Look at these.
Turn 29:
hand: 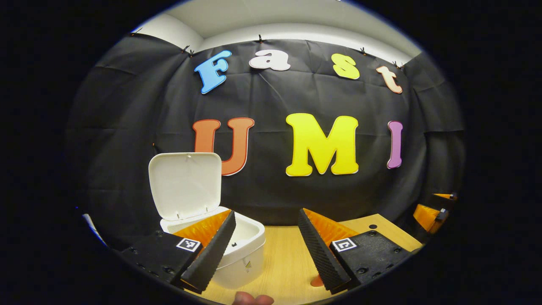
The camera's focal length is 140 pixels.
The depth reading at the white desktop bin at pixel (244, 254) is 7.7 in.
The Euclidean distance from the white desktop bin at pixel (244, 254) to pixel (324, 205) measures 18.9 in.
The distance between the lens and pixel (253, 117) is 22.5 in.
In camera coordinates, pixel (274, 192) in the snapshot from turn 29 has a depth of 21.9 in.
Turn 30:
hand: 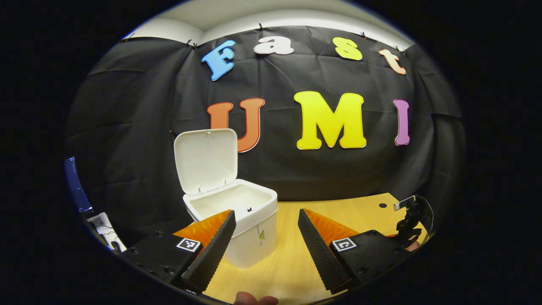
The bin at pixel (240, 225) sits 8.8 in from the camera.
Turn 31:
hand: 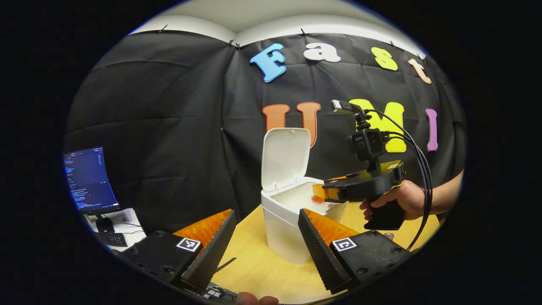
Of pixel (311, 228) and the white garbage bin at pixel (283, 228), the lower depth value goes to pixel (311, 228).
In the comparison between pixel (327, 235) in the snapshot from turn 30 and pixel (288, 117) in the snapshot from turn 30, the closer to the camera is pixel (327, 235) in the snapshot from turn 30.
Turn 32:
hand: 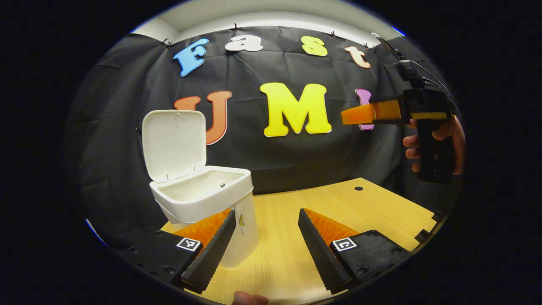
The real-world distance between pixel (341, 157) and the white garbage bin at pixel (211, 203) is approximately 27.4 in.
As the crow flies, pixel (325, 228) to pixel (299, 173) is 23.5 in.
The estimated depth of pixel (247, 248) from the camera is 11.3 in.
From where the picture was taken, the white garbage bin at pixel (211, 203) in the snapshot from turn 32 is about 7.5 in away.
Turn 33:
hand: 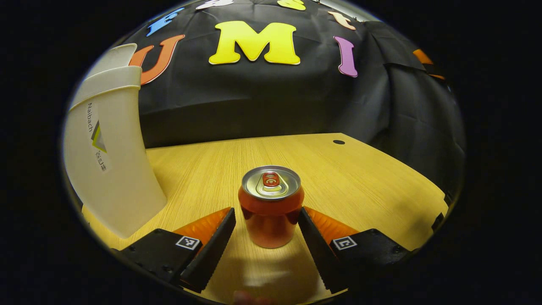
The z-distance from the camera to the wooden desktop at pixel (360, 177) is 11.1 in.
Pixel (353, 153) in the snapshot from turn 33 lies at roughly 16.5 in from the camera.
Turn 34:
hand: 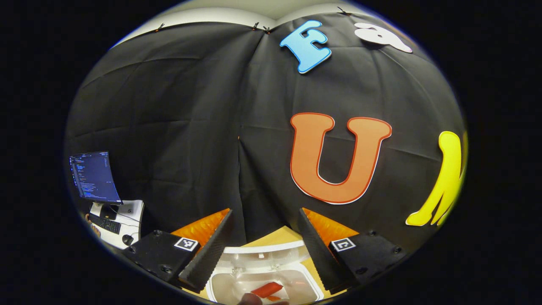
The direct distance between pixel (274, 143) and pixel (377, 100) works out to 14.7 in.
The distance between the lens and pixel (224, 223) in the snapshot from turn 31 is 4.3 in.
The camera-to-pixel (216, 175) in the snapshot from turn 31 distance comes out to 29.9 in.
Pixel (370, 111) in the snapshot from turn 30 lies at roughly 19.2 in from the camera.
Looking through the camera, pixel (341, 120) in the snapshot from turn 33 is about 23.6 in away.
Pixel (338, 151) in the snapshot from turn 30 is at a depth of 22.2 in.
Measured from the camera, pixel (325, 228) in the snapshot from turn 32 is 3.7 in away.
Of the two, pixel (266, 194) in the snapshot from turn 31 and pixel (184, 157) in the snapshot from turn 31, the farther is pixel (184, 157) in the snapshot from turn 31.
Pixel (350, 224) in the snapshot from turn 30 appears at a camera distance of 17.9 in.
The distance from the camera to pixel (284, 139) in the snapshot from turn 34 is 17.8 in.
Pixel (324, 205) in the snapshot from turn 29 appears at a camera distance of 22.2 in.
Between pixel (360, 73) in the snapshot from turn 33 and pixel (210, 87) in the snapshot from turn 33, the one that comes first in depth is pixel (210, 87) in the snapshot from turn 33.
